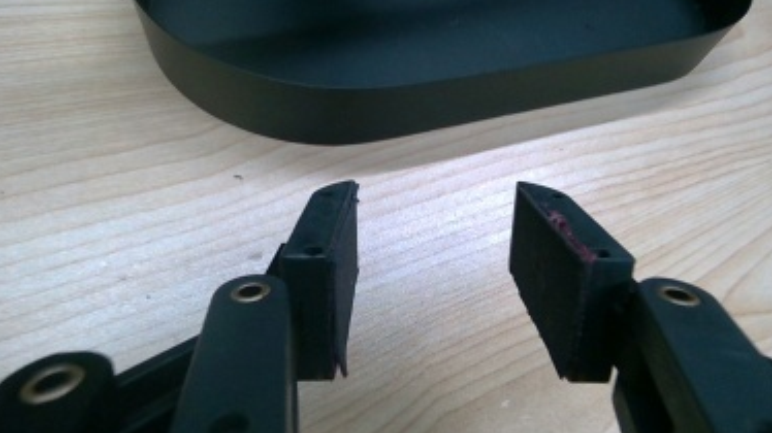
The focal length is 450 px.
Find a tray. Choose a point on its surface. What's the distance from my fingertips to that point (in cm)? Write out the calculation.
Where the fingertips would meet: at (430, 223), depth ≈ 11.4 cm
Tray: at (335, 44), depth ≈ 19.5 cm
Ahead = object depth − fingertip depth = 19.5 − 11.4 = 8.1 cm
Right of the fingertips ≈ -3.4 cm
Down from the fingertips ≈ -7.3 cm
Straight-line distance = √(ahead² + right² + down²) = √(8.1² + (-3.4)² + (-7.3)²) = 11.4 cm
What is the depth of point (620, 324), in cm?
7.2
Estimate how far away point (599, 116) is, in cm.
19.8
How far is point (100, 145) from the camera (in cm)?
15.2
